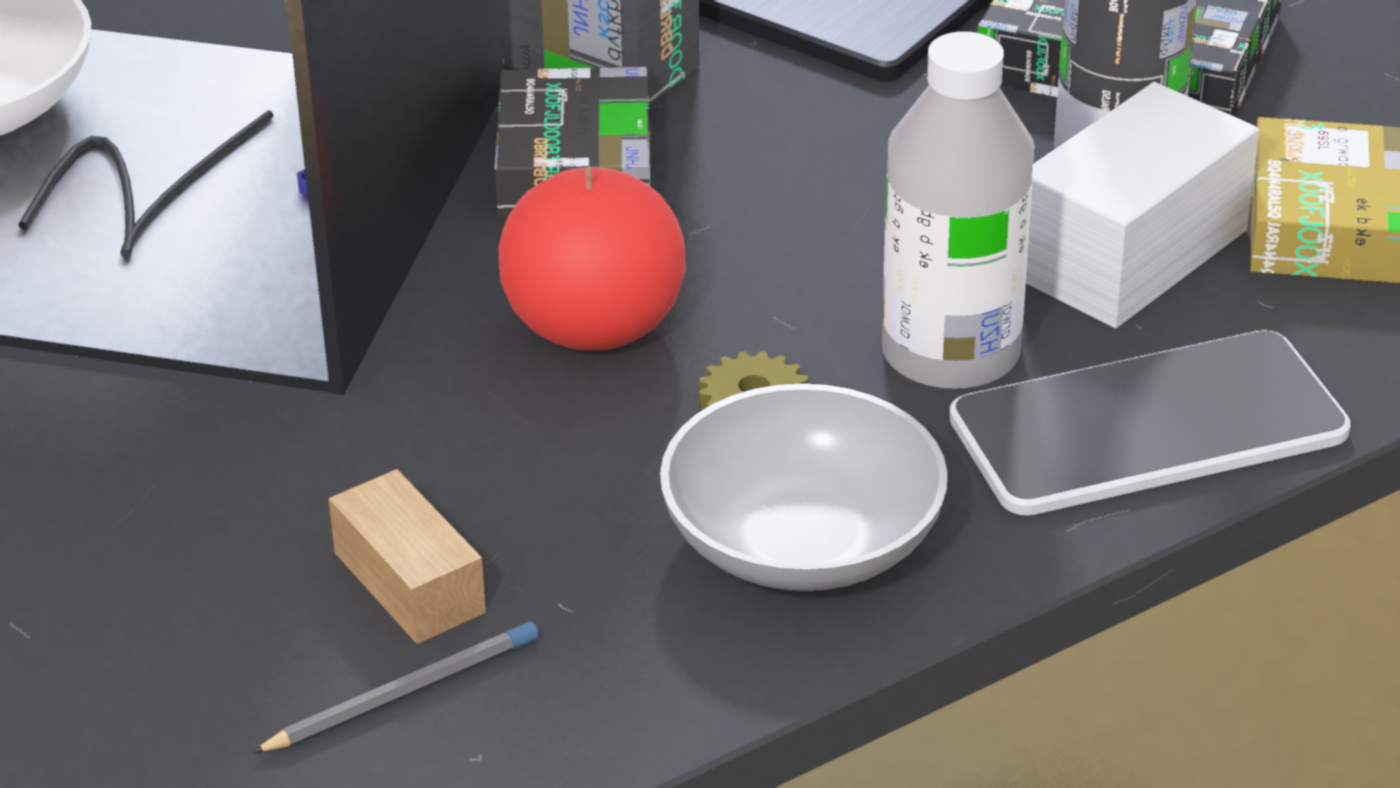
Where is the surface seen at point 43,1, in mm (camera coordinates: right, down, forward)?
(-322, -193, 1493)

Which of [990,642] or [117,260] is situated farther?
[117,260]

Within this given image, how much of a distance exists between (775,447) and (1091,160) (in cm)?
20.5

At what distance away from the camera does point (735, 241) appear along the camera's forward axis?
138.5cm

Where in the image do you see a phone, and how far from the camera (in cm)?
(1147, 422), 126.7 cm

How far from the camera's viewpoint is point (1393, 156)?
1.381 metres

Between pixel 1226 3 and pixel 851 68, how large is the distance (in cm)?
18.5

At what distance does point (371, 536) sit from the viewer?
118.5 cm

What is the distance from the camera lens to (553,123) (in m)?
1.412

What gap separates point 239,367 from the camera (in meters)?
1.306

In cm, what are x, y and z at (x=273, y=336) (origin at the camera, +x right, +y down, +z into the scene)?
(-18.6, -2.5, 132.3)

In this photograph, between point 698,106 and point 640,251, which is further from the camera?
point 698,106

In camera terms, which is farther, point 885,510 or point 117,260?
point 117,260

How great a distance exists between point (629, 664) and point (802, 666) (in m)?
0.066

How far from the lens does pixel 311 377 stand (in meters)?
1.300

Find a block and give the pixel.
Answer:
(407, 556)

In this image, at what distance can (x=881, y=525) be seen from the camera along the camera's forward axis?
122.3 cm

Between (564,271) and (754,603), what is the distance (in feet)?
0.572

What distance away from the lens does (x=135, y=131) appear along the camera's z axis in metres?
1.450
